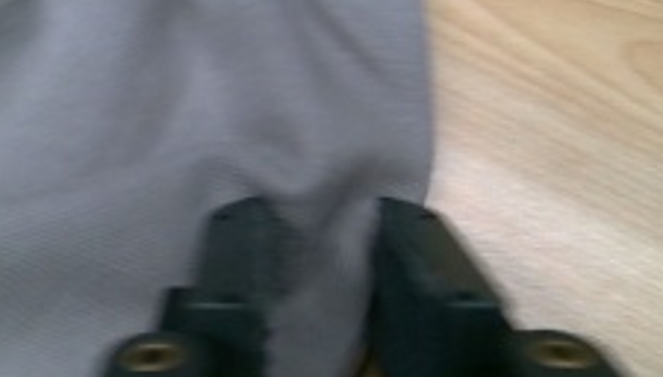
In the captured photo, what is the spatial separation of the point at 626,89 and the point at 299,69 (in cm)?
7.2

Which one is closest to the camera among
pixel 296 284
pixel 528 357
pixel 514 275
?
pixel 528 357

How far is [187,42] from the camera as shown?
4.24 inches

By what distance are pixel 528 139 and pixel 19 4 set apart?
99 millimetres

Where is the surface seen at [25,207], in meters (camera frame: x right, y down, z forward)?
(-0.045, 0.003, 0.089)

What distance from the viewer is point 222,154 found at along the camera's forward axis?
0.311 feet

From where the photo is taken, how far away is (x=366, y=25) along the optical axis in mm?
108

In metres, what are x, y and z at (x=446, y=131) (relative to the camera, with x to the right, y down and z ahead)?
(0.021, -0.011, 0.126)

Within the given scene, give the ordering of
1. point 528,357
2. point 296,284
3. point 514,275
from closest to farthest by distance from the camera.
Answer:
point 528,357 → point 296,284 → point 514,275

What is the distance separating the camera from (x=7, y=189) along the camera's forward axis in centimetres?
9.1

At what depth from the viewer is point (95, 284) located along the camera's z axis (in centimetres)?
8.8

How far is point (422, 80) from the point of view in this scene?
10.8 centimetres

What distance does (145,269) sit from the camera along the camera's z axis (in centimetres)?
8.9

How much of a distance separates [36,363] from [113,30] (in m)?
0.06

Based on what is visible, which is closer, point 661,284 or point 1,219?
point 1,219

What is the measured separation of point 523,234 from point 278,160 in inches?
2.10

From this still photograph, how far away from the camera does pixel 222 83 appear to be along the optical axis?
4.02 inches

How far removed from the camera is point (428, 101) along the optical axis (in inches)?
4.52

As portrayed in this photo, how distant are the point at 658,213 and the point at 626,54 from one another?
0.112 feet

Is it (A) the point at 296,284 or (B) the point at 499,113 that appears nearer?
(A) the point at 296,284

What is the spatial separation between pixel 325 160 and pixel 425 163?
0.02 metres

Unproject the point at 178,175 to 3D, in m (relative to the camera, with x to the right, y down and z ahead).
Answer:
(-0.023, -0.002, 0.093)
